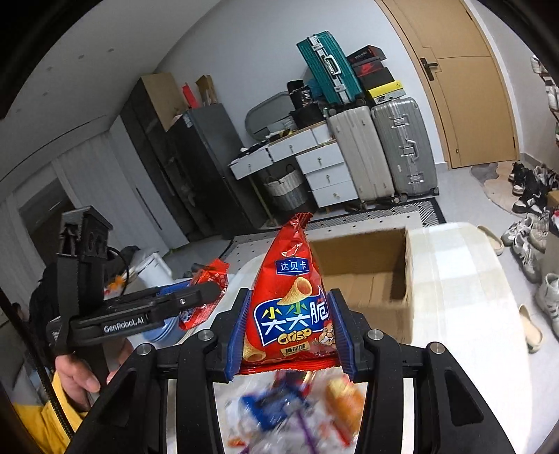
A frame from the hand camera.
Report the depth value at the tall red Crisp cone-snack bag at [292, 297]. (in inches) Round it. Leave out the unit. 4
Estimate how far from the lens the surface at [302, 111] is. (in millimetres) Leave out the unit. 1645
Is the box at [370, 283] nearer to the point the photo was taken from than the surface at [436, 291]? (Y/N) N
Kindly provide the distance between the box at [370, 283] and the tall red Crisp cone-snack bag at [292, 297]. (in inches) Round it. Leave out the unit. 15
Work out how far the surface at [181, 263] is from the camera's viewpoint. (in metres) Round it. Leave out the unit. 2.92
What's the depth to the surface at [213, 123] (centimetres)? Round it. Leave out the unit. 215
